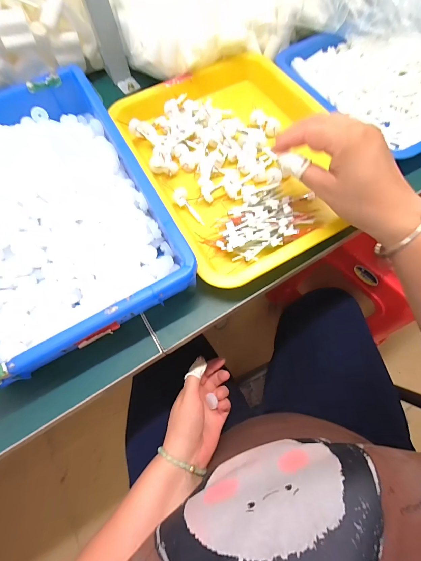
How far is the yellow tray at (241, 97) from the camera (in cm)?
35.2
